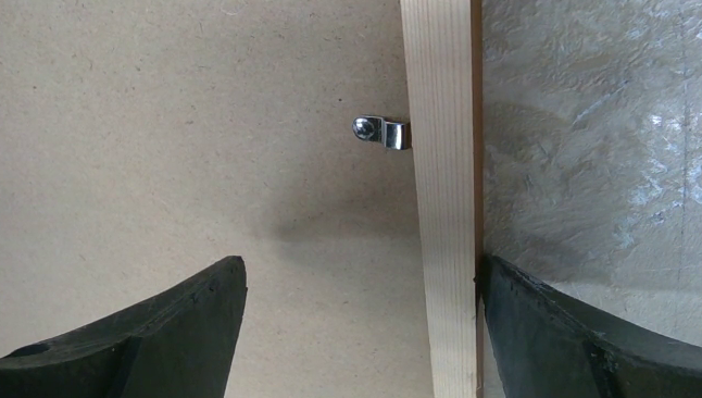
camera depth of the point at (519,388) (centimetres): 11.2
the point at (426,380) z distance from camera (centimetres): 18.5
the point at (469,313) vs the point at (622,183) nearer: point at (622,183)
